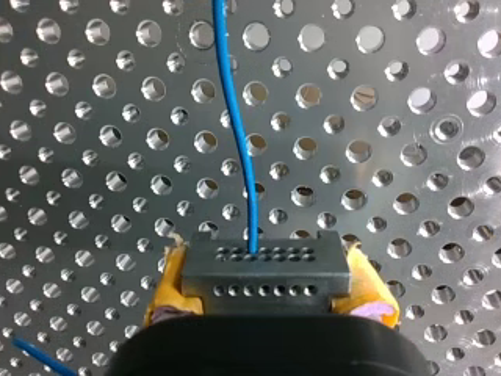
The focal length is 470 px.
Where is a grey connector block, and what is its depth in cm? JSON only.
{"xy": [284, 281], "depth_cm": 11.8}
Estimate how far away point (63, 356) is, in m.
0.252
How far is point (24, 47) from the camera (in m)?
0.185
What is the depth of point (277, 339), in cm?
7.7
